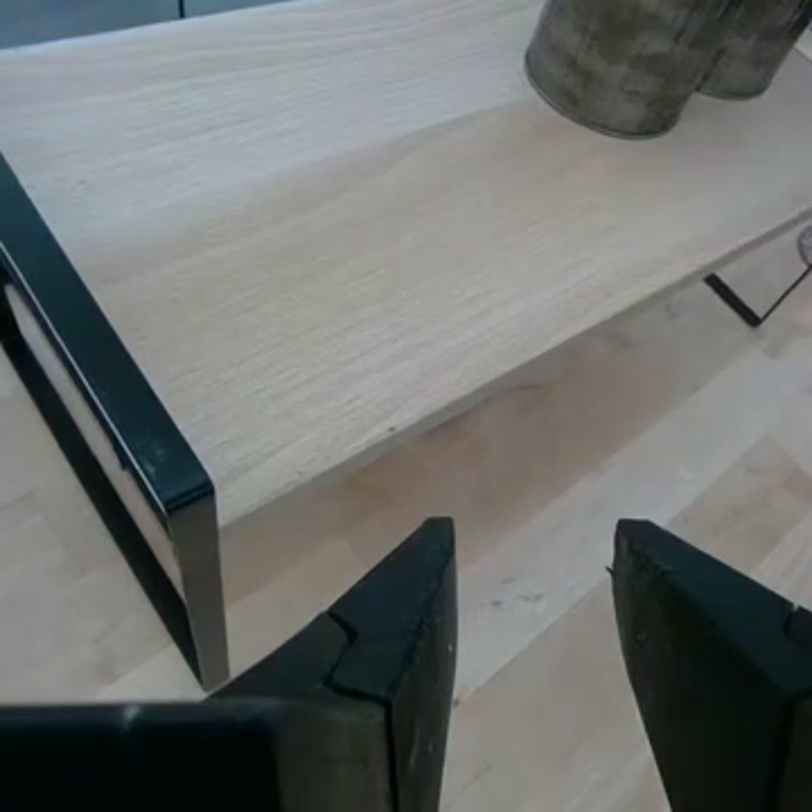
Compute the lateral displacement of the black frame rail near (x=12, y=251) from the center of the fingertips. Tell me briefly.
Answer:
For the black frame rail near (x=12, y=251): 0.119 metres to the left.
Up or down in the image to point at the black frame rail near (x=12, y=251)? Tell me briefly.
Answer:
Up, toward the black frame rail near (x=12, y=251).
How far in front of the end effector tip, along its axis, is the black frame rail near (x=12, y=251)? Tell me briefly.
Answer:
Around 0.080 metres to go.
